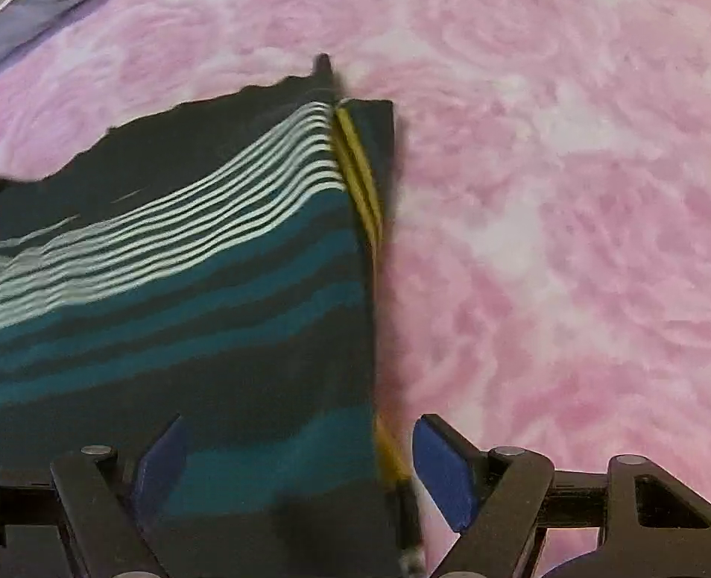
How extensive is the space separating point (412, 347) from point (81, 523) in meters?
0.20

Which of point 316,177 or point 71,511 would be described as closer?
point 71,511

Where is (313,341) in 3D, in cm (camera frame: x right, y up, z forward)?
(-1.8, -2.3, 23.4)

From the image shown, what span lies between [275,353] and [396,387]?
2.31 inches

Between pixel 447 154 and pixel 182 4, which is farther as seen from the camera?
pixel 182 4

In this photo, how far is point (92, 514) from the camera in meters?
0.07

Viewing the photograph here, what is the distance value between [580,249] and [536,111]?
0.09m

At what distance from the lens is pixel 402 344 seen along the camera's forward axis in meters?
0.26

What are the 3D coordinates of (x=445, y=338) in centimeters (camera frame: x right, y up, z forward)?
(4.2, -2.3, 25.5)

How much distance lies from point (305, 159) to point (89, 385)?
0.550 feet

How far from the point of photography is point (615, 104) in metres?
0.28

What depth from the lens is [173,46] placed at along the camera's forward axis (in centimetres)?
41.2

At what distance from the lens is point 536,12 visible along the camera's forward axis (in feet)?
1.05

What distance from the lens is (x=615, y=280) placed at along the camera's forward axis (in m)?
0.24

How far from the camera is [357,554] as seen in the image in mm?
200

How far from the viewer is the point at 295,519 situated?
0.21 meters

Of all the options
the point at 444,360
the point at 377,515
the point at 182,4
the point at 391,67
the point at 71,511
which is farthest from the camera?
the point at 182,4

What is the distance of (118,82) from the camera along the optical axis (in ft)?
1.37

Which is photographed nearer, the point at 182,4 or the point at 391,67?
the point at 391,67

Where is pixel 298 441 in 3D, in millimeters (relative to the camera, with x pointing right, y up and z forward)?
(-23, -64, 223)

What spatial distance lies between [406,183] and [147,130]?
19.2 centimetres

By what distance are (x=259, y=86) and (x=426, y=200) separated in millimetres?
159

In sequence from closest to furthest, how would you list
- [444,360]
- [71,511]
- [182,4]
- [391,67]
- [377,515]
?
[71,511], [377,515], [444,360], [391,67], [182,4]
